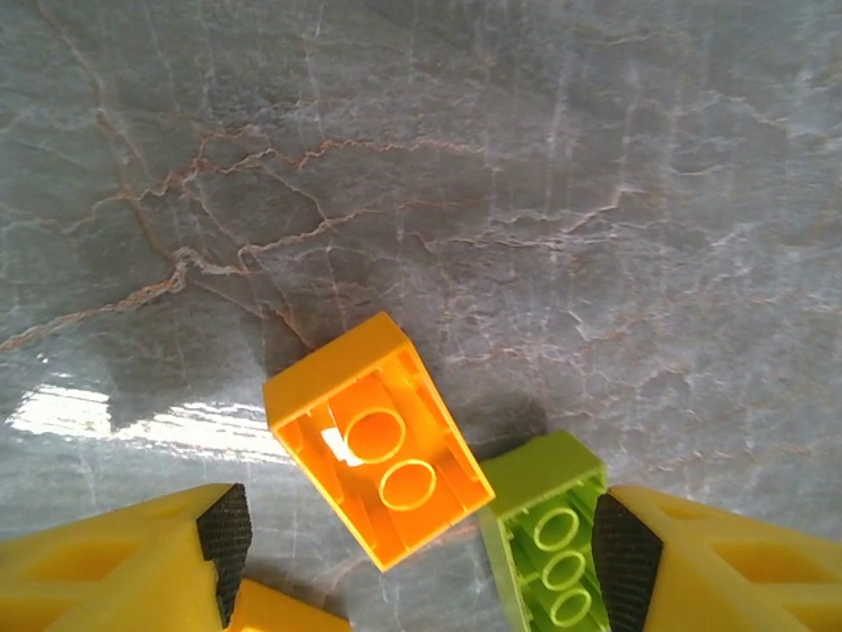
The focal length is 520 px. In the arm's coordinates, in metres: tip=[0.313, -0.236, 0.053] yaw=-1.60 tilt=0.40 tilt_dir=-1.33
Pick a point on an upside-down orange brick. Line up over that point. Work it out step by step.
Upside-down orange brick: pixel (375, 454)
Spot straight below the gripper: (389, 454)
Error right in the image ≈ -0.003 m
Error up in the image ≈ 0.001 m
Image right, in the arm's axes = (cos(yaw), sin(yaw)) = (cos(-1.60), sin(-1.60)) = (-0.029, -1.000)
Image up, in the arm's axes = (-sin(yaw), cos(yaw)) = (1.000, -0.029)
Move = error right · image right + error up · image up = -0.003 · (-0.029, -1.000) + 0.001 · (1.000, -0.029) = (0.001, 0.003) m
Goal = tip + move = (0.313, -0.236) + (0.001, 0.003) = (0.314, -0.233) m
Length of the move = √(0.001² + 0.003²) = 0.003 m
Already lined up (within 0.02 m)? 0.003 < 0.02, so yes
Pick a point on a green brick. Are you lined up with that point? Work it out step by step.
Green brick: pixel (553, 540)
Spot straight below the gripper: (389, 454)
Error right in the image ≈ 0.044 m
Error up in the image ≈ -0.039 m
Image right, in the arm's axes = (cos(yaw), sin(yaw)) = (cos(-1.60), sin(-1.60)) = (-0.029, -1.000)
Image up, in the arm's axes = (-sin(yaw), cos(yaw)) = (1.000, -0.029)
Move = error right · image right + error up · image up = 0.044 · (-0.029, -1.000) + (-0.039) · (1.000, -0.029) = (-0.040, -0.043) m
Goal = tip + move = (0.313, -0.236) + (-0.040, -0.043) = (0.273, -0.279) m
Length of the move = √((-0.040)² + (-0.043)²) = 0.059 m
Lined up (within 0.02 m)? 0.059 ≥ 0.02, so no
